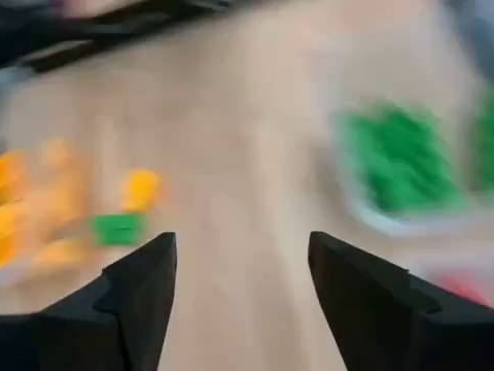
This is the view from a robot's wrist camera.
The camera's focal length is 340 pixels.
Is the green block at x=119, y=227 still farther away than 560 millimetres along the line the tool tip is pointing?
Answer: no
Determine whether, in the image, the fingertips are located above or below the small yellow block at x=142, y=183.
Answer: below
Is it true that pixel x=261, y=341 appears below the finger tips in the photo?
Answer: yes
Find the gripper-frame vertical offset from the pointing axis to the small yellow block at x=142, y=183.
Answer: down by 104 millimetres
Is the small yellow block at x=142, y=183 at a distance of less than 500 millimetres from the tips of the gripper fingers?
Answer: yes
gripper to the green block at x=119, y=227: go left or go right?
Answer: left
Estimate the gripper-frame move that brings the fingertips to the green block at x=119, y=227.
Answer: left by 136 millimetres, then down by 152 millimetres, then forward by 305 millimetres
